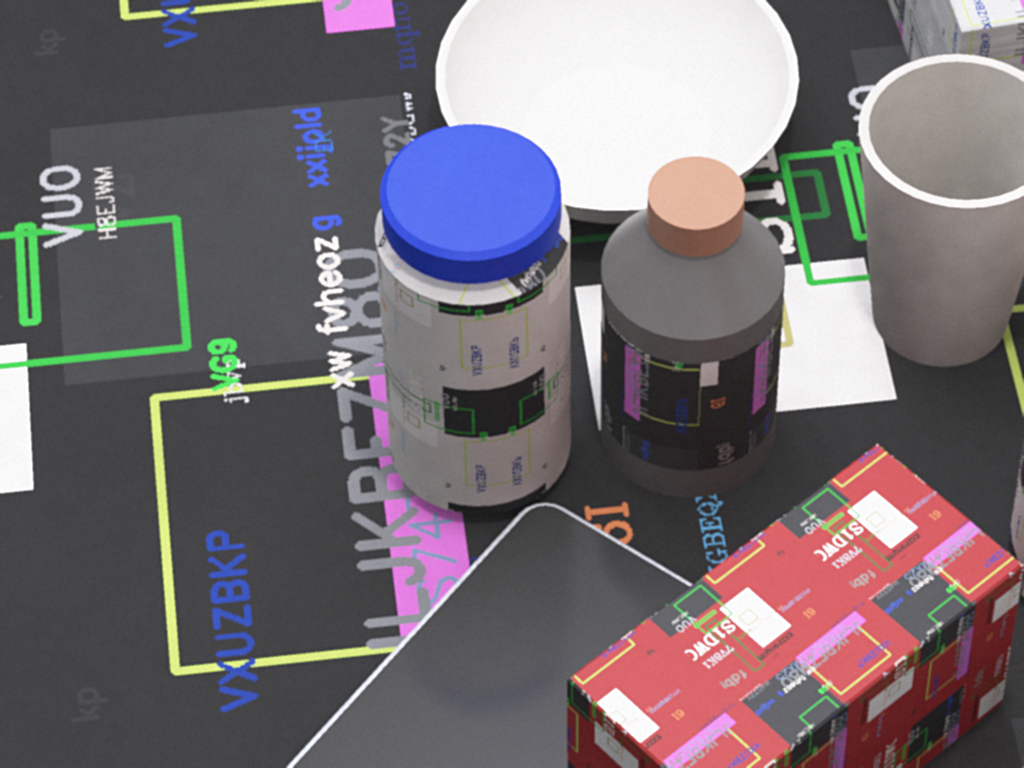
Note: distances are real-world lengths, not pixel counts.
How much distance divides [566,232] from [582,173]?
164mm

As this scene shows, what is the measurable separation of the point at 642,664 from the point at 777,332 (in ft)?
0.47

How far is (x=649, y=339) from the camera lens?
1167 millimetres

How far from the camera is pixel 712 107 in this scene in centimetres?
132.5

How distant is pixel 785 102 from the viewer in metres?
1.29

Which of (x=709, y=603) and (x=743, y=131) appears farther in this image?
(x=743, y=131)

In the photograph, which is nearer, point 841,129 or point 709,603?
point 709,603

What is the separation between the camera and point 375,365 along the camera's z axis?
4.142ft

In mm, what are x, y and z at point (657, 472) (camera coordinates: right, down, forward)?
(48, 29, 1219)

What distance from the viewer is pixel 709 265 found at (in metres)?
1.15

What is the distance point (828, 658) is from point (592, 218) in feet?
0.75

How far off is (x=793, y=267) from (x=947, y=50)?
0.300ft

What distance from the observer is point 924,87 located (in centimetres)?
122.3

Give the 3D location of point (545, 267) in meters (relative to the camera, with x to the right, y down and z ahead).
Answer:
(0.010, -0.036, 1.137)

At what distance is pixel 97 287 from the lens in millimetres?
1285

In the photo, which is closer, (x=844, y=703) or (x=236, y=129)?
(x=844, y=703)

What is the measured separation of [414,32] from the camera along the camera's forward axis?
4.453 feet
